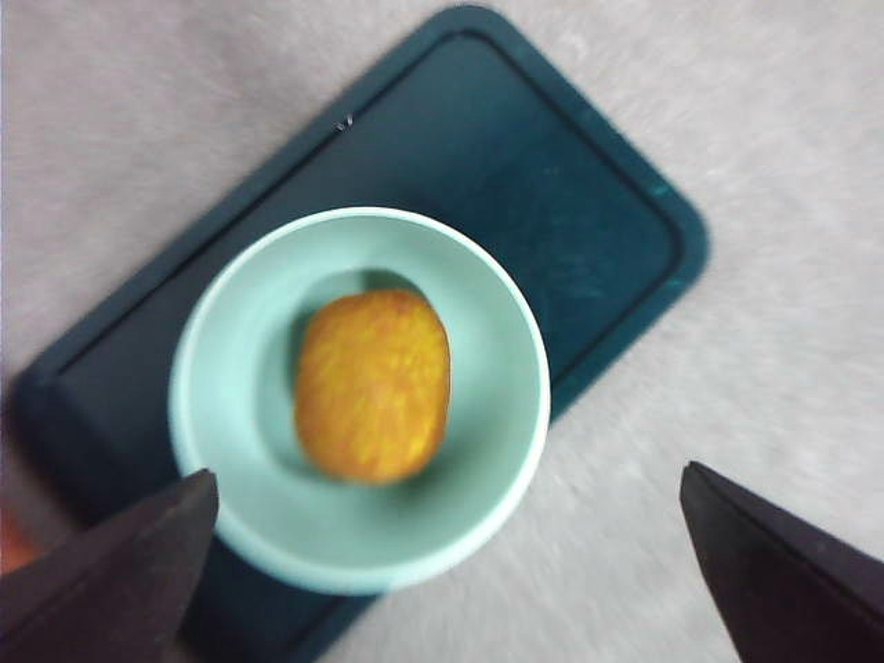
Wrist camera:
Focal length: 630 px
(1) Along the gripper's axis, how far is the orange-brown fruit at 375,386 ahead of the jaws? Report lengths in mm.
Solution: 90 mm
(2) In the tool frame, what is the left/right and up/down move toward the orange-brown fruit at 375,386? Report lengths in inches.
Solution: 1.1 in to the left, 0.9 in down
